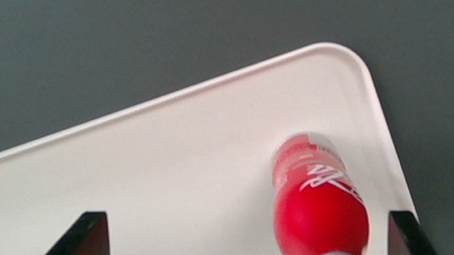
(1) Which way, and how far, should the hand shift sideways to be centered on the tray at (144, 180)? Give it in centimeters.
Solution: Close to 9.0 cm to the left.
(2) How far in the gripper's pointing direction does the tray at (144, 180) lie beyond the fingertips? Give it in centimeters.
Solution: Close to 19.9 cm.
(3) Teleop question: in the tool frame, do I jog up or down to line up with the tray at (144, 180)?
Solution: Shift down.
